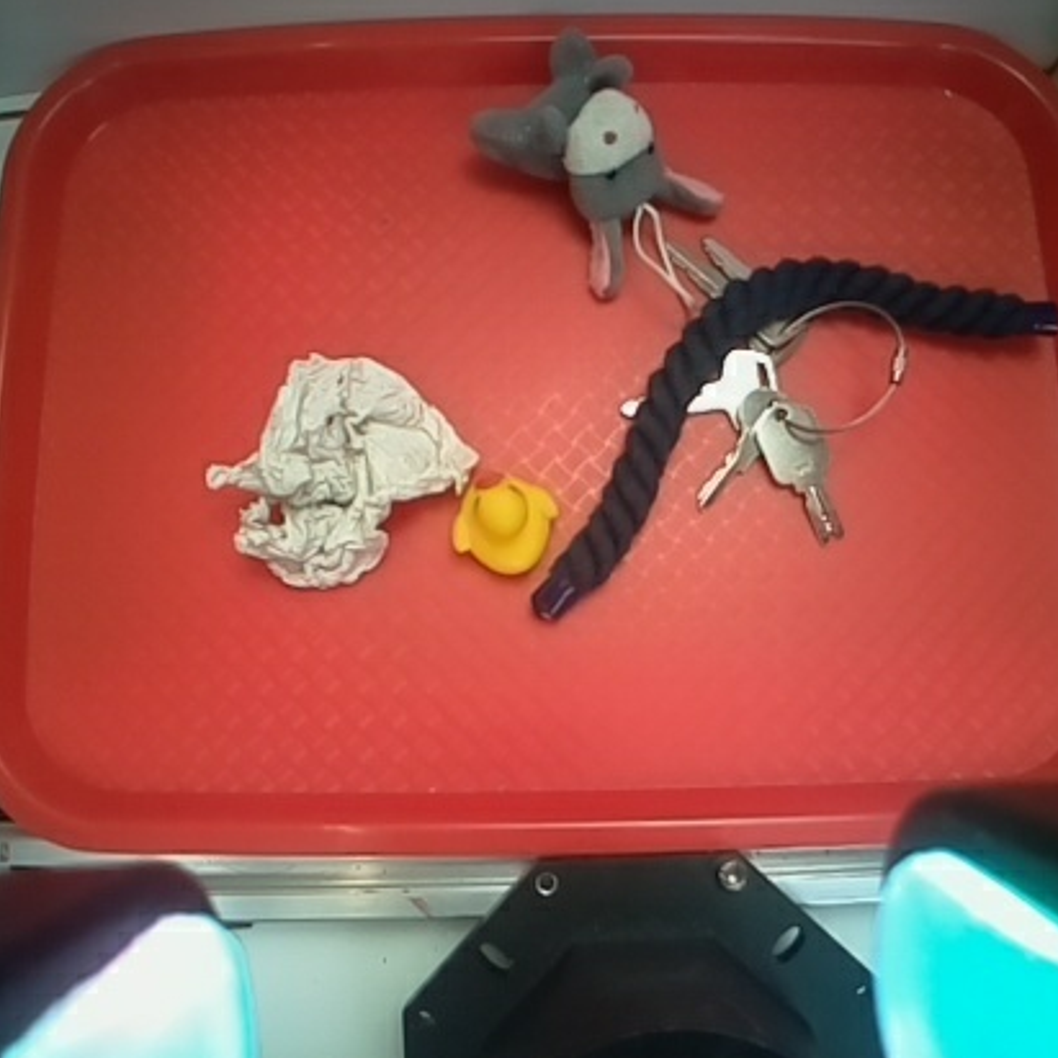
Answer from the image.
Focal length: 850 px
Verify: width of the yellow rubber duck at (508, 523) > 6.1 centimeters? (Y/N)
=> N
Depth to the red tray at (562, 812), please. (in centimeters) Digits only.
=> 27.4
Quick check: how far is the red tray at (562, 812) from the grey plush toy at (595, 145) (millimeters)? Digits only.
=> 220
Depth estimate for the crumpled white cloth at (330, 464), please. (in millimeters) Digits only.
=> 276
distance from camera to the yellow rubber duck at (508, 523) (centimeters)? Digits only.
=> 27.8
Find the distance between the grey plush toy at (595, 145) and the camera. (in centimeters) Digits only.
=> 27.8
